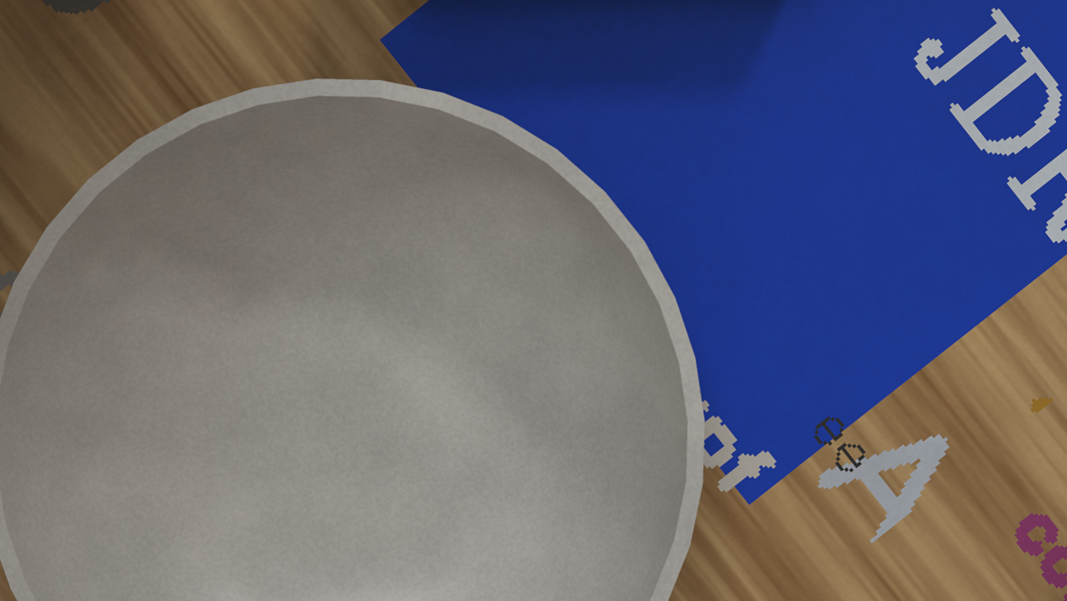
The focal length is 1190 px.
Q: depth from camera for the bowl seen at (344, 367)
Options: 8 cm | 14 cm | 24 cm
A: 24 cm
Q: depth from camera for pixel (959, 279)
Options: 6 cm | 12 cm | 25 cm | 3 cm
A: 25 cm
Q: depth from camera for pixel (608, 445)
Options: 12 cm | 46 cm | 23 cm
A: 23 cm
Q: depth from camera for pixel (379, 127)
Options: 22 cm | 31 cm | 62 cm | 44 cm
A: 22 cm
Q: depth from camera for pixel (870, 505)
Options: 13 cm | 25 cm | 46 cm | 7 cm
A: 25 cm
